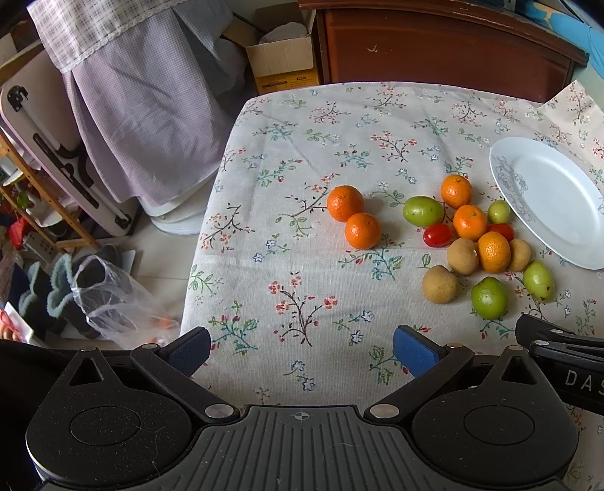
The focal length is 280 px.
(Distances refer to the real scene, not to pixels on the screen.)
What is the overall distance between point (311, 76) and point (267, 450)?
1.935 feet

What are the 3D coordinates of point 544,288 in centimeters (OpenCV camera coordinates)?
(19.7, 2.2, 16.7)

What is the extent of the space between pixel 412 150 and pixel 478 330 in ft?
0.684

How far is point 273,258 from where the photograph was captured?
23.6 cm

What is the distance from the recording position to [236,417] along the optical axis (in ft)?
0.197

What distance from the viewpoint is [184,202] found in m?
0.613

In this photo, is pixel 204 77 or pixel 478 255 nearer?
pixel 478 255

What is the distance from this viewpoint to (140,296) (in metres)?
0.497

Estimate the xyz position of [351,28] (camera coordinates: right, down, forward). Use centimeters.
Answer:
(6.7, -31.9, 28.6)

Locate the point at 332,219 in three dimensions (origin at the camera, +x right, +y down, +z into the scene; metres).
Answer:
(0.026, -0.038, 0.252)

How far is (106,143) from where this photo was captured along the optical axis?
43.4 centimetres

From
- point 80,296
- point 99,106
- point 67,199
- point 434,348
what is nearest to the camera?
point 434,348

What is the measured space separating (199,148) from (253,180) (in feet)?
1.011

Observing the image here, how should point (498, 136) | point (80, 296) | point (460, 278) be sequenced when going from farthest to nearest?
point (80, 296)
point (498, 136)
point (460, 278)

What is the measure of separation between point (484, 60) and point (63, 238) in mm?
1191

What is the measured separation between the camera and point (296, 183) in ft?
0.923

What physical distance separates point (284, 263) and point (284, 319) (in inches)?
1.89

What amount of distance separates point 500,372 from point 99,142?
2.162 ft

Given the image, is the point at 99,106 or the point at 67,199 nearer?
the point at 99,106

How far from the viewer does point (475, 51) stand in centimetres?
27.3

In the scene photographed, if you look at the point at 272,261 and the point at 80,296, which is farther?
the point at 80,296

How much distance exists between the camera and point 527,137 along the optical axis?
11.07 inches

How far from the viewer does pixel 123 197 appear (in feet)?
1.901
